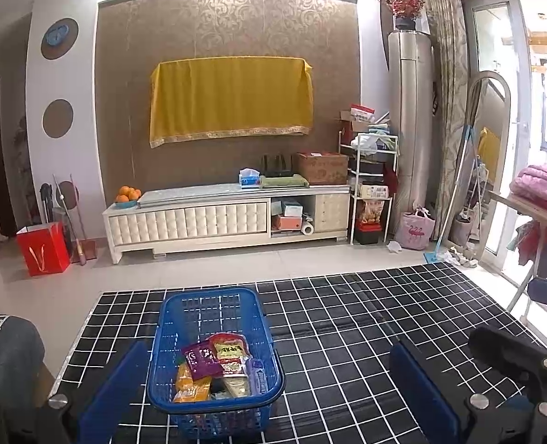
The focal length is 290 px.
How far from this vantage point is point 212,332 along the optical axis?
0.546 meters

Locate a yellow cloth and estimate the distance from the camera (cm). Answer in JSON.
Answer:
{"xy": [232, 100], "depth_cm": 190.6}

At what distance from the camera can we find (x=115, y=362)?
80 mm

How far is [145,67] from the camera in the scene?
1757mm

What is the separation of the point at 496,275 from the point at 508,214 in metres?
0.457

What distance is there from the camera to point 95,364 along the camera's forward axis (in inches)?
18.05

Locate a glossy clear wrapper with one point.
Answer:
(237,383)

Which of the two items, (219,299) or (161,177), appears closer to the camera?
(219,299)

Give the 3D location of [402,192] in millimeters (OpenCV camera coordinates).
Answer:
(1000, -249, 2052)

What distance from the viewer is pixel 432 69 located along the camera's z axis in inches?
69.85

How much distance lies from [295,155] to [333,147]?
0.339m

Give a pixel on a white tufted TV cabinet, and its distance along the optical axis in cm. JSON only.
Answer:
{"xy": [225, 216], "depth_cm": 189.1}

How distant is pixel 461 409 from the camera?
0.183ft

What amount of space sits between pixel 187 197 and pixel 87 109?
112.8 centimetres

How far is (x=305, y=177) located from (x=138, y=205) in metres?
1.173

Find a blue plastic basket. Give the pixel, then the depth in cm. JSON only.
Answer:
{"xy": [216, 353], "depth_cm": 45.3}

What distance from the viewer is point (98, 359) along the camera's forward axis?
0.475m

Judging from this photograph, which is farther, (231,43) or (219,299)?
(231,43)

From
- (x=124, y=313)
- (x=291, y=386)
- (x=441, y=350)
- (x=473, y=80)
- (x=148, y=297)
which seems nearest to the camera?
(x=291, y=386)

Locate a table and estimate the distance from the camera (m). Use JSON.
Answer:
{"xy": [355, 363], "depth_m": 0.498}

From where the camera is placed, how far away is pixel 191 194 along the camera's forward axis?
1864mm

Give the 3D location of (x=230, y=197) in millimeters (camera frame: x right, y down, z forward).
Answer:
(-280, -162, 1854)
